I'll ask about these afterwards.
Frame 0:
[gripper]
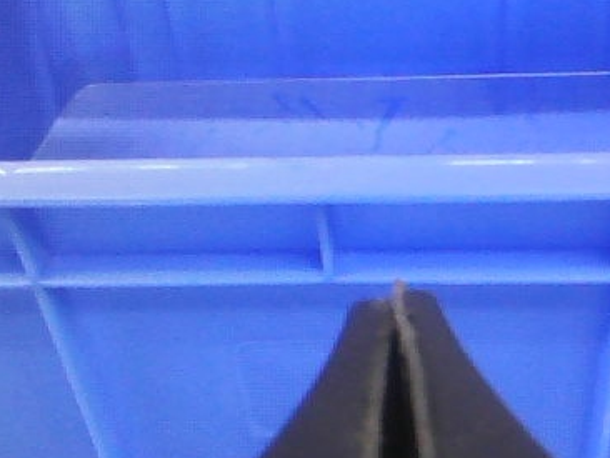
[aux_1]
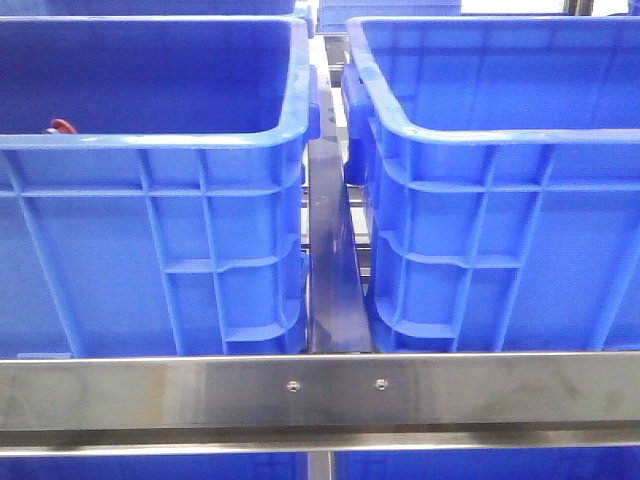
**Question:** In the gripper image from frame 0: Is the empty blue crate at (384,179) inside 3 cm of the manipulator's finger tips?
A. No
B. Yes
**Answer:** A. No

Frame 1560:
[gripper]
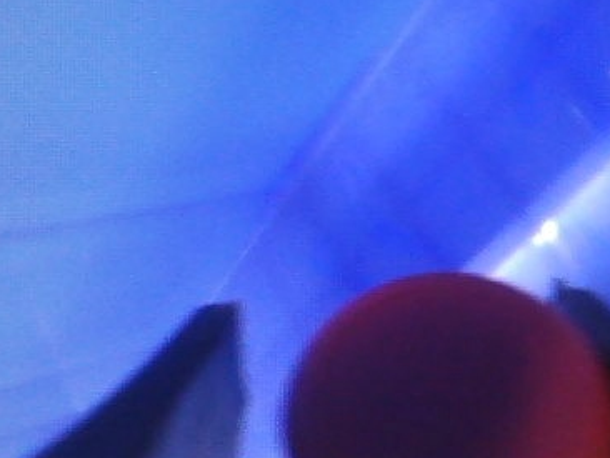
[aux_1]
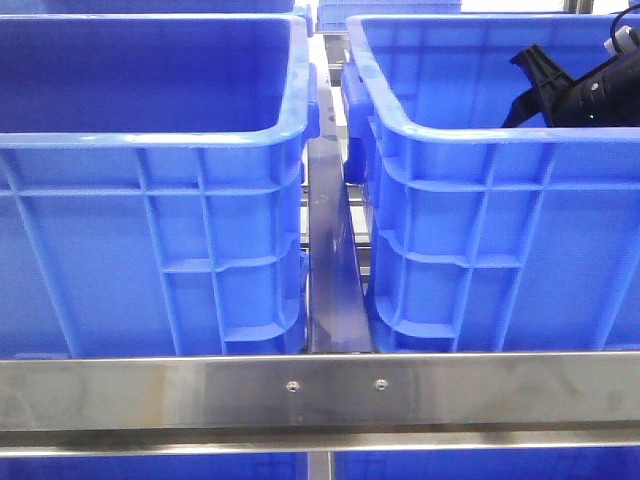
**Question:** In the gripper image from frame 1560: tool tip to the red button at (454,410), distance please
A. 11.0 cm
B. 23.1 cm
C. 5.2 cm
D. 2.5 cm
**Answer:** D. 2.5 cm

